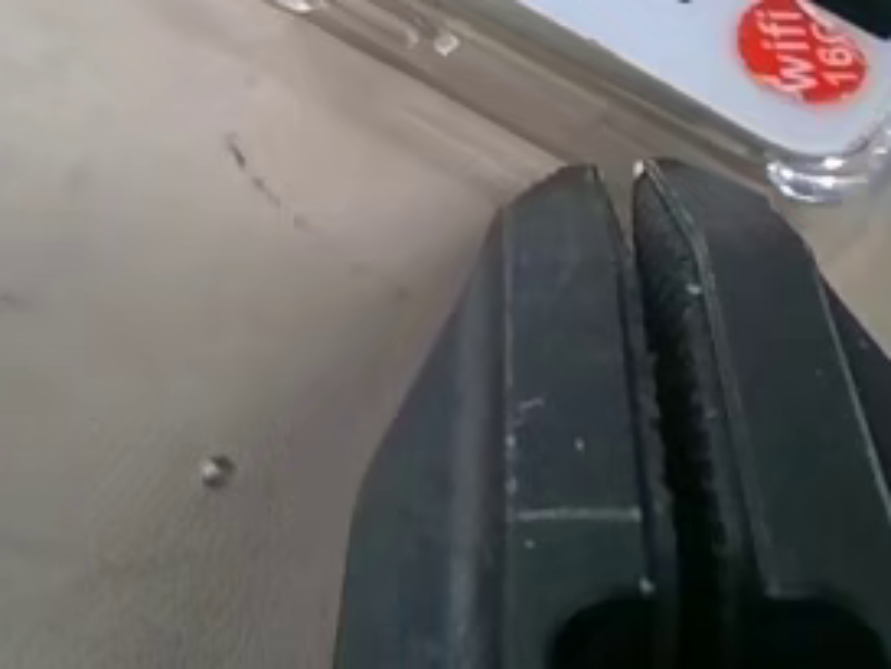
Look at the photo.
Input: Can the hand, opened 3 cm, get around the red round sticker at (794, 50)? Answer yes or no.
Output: yes
